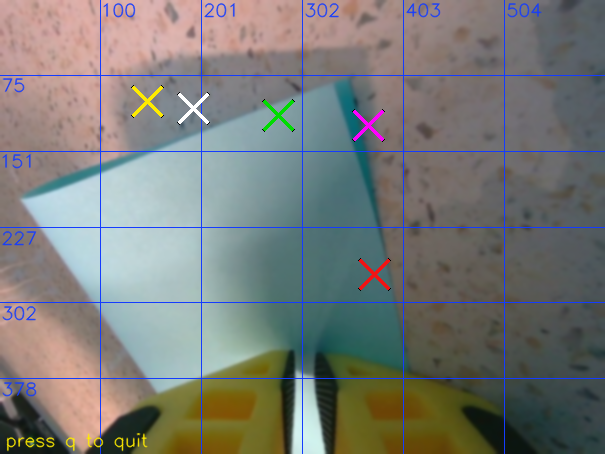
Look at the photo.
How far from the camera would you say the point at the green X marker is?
0.067 meters
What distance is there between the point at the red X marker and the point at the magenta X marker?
0.028 meters
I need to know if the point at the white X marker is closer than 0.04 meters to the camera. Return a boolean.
False
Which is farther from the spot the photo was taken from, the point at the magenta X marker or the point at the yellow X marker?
The point at the yellow X marker
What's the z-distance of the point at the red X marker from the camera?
0.072 meters
